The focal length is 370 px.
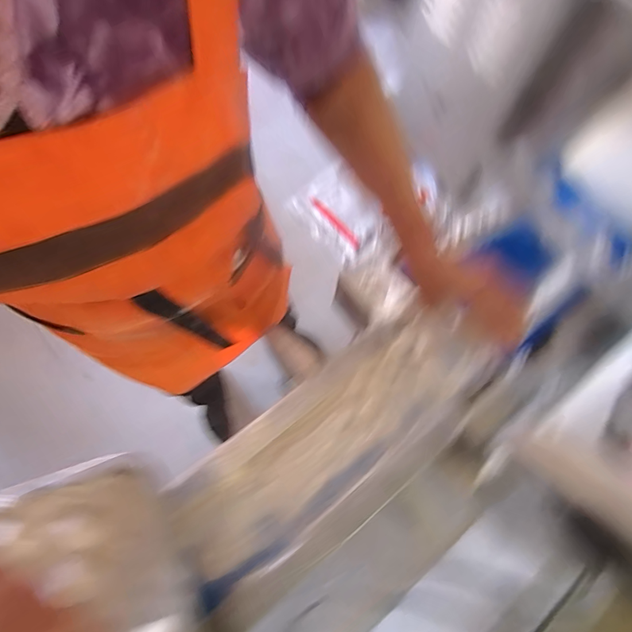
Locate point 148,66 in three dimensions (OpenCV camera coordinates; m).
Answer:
(-0.083, -0.124, 0.197)

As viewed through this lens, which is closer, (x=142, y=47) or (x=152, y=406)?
(x=142, y=47)

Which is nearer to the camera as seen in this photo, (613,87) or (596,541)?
(596,541)

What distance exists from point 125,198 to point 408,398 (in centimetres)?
34.7

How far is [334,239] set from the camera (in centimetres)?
133.1

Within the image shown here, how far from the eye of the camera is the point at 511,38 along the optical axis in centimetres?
82.1

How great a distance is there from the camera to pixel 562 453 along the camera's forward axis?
338 millimetres

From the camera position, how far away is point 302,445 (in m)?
0.41

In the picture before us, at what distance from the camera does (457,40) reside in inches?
37.65

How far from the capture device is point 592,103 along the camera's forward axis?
2.016ft

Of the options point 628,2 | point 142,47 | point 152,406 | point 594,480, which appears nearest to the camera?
point 142,47

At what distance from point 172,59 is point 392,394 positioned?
36.6 centimetres

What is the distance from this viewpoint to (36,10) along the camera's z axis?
158 mm

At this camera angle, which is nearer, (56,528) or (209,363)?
(56,528)

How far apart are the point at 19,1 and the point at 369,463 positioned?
43.1 centimetres

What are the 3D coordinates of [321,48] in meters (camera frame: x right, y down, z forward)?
(0.005, -0.204, 0.294)

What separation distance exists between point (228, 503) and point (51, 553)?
15.3 centimetres

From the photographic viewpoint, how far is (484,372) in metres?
0.43

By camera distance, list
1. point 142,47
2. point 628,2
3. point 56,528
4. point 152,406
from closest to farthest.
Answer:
point 142,47
point 56,528
point 628,2
point 152,406

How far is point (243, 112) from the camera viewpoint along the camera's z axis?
9.62 inches

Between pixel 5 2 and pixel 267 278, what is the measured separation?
45.3 centimetres

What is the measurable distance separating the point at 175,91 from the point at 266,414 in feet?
1.04

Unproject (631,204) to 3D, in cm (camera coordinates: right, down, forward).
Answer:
(51.9, -18.1, 58.3)
